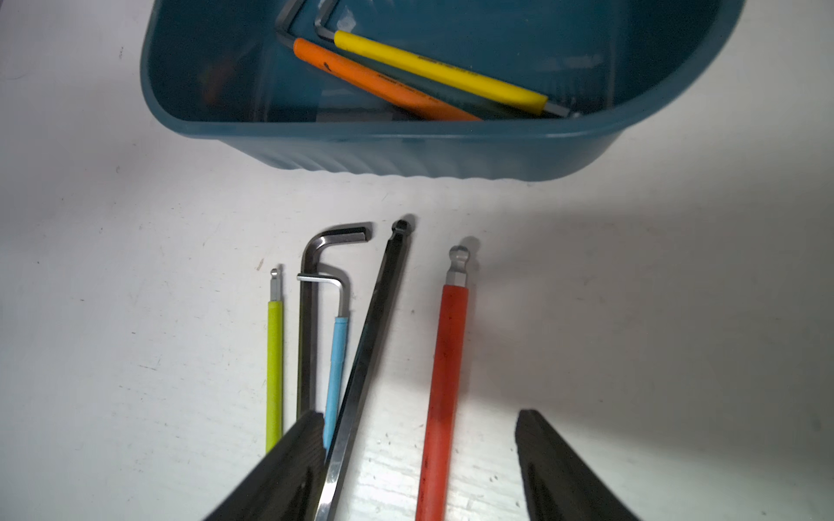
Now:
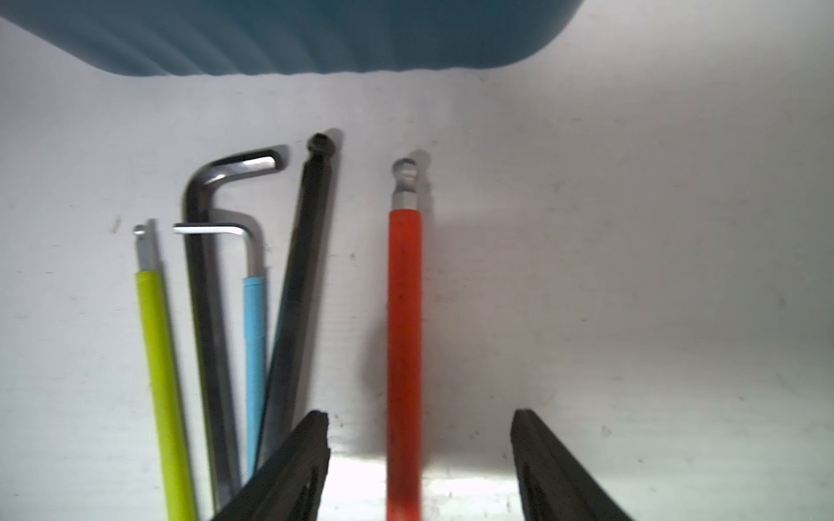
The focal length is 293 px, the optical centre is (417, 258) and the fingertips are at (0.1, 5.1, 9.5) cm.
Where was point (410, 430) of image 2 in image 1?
[441, 460]
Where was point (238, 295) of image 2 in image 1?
[329, 328]
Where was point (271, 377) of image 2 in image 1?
[346, 396]
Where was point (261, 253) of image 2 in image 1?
[349, 299]
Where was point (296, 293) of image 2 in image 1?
[371, 335]
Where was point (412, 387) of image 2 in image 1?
[446, 426]
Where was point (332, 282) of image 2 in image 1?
[395, 330]
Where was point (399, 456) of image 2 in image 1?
[431, 478]
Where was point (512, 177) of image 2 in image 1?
[548, 267]
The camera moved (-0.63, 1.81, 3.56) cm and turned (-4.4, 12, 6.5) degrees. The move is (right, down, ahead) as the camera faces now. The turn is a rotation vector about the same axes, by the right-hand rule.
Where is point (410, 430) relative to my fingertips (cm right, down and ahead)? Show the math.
Match in image 1: (441, 460)
Lens distortion: small, but non-square pixels can throw off triangulation
Depth by eye ≈ 10.8 cm
Right of the camera ≈ -0.3 cm
Down from the camera ≈ 5.9 cm
Offset = (right, down, depth) − fingertips = (-0.3, 5.9, 10.8) − (0.1, 5.1, 9.5) = (-0.4, 0.8, 1.3) cm
Between the fingers? maybe
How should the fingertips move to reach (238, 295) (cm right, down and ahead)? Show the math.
Match in image 1: (329, 328)
Lens distortion: small
With the camera's turn undone = (329, 328) rotated by (4.4, -12, -6.5) degrees = (267, 323)
Disparity in x = 267 − 238 = 29 px
Pixels from centre = 267 − 417 = -150 px
Depth = (focal length × move right − pixels from centre × move ahead) ÷ disparity = (293 × (-0.63) − (-150) × 3.56) ÷ 29 = (-184.59 − (-534)) ÷ 29 = 349.41 ÷ 29 = 12.0 cm
Right of the camera = (x − centre x) × depth ÷ focal length = (238 − 417) × 12.0 ÷ 293 = -7.3 cm
Down from the camera = (y − centre y) × depth ÷ focal length = (295 − 258) × 12.0 ÷ 293 = 1.5 cm
Offset = (right, down, depth) − fingertips = (-7.3, 1.5, 12.0) − (0.1, 5.1, 9.5) = (-7.4, -3.6, 2.5) cm
Between the fingers? no
